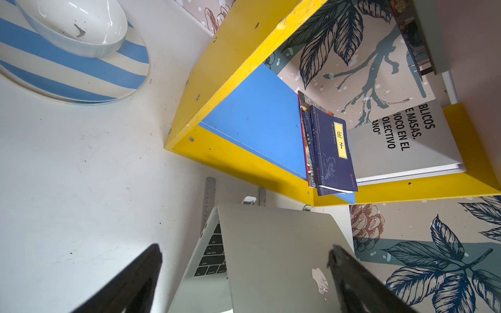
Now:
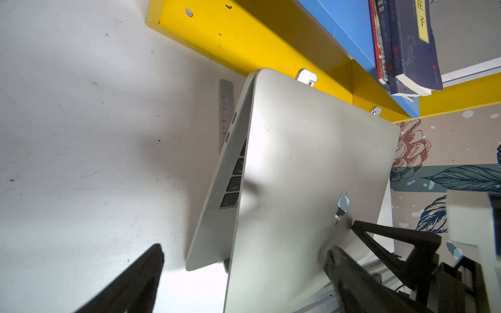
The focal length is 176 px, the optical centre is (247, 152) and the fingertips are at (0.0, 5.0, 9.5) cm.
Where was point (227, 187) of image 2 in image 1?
[200, 262]
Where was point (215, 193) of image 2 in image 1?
[192, 267]
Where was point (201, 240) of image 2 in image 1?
[178, 301]
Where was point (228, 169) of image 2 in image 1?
[201, 252]
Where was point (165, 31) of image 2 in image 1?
[175, 151]
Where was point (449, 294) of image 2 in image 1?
out of view
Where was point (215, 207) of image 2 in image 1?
[191, 276]
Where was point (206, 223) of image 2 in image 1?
[184, 288]
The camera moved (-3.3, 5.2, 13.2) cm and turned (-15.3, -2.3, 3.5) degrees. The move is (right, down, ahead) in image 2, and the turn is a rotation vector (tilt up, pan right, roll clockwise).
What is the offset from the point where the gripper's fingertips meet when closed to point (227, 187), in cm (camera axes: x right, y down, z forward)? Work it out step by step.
Same point in image 1: (200, 262)
Lens distortion: small, but non-square pixels can throw off triangulation
Estimated depth ≈ 15.9 cm
Right of the camera ≈ -1.8 cm
Down from the camera ≈ 2.9 cm
From the fingertips = (right, down, depth) − fingertips = (-1.8, 2.9, 15.9) − (0.0, 5.0, 9.5) = (-1.8, -2.1, 6.4) cm
If I closed now, would that point be between the fingertips? no
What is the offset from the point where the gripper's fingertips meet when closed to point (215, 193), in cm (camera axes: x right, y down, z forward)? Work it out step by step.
Same point in image 1: (192, 267)
Lens distortion: small, but non-square pixels can throw off triangulation
Estimated depth ≈ 15.8 cm
Right of the camera ≈ -2.8 cm
Down from the camera ≈ 3.4 cm
From the fingertips = (right, down, depth) − fingertips = (-2.8, 3.4, 15.8) − (0.0, 5.0, 9.5) = (-2.8, -1.6, 6.3) cm
If I closed now, would that point be between the fingertips? no
